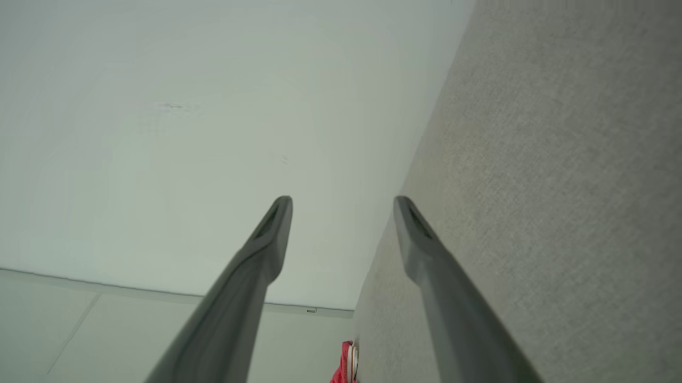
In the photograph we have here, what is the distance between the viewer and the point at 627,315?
11.0 centimetres

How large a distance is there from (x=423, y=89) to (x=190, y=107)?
0.510 metres

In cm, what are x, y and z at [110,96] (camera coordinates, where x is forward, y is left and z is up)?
(57.0, 52.0, 21.0)

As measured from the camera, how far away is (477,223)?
0.224m

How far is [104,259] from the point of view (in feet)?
2.988

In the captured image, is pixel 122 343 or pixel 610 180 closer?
pixel 610 180

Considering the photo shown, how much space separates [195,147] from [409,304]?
59.7 cm

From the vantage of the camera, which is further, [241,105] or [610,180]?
[241,105]

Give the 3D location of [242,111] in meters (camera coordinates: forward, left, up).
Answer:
(0.582, 0.218, 0.173)

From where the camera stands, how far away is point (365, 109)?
0.566 m

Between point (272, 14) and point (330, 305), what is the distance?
97.2 centimetres

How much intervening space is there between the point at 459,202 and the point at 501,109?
0.092 metres

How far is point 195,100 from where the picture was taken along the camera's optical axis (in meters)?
0.571

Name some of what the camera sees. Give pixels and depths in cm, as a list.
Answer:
- garment [343, 366]: 54.8 cm

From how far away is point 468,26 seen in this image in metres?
0.315

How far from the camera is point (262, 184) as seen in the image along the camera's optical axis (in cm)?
69.6

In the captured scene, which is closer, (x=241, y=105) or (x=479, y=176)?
(x=479, y=176)

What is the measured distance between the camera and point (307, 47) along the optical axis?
19.67 inches
